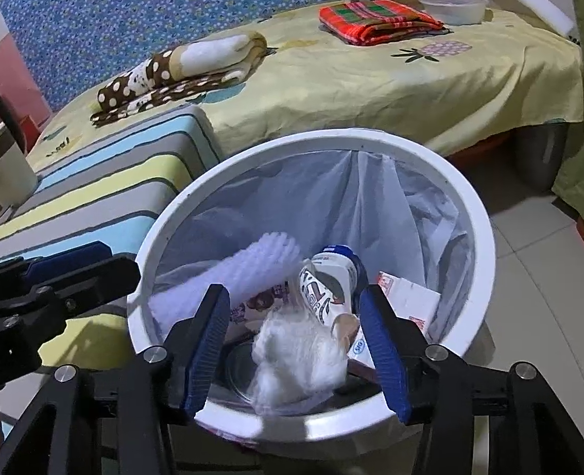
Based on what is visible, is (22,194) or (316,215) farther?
(22,194)

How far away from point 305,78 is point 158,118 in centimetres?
30.2

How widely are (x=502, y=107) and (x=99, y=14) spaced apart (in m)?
1.608

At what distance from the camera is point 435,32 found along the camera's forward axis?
62.6 cm

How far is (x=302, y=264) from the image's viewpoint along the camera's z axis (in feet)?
0.794

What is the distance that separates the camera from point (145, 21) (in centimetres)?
108.5

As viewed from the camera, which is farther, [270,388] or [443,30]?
[443,30]

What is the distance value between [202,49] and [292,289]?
2.143 ft

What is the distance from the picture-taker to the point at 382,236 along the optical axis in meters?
0.283

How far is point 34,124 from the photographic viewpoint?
119.0cm

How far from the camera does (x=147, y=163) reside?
0.335 meters

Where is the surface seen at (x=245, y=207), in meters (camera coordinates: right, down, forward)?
(-0.044, -0.028, 0.294)

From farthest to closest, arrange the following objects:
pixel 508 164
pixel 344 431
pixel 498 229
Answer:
pixel 508 164, pixel 498 229, pixel 344 431

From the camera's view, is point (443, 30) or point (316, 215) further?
point (443, 30)

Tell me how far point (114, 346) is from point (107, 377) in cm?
13.7

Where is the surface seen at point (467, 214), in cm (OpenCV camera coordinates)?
(10.7, -1.3, 17.3)

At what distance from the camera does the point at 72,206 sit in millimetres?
331

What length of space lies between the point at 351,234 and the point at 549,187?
82.9 cm

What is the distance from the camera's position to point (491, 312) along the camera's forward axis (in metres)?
0.595

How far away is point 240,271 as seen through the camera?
22.1 cm

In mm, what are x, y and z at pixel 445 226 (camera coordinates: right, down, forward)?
(108, -6, 206)

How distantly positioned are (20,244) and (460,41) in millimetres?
933

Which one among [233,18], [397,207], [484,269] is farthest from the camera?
[233,18]
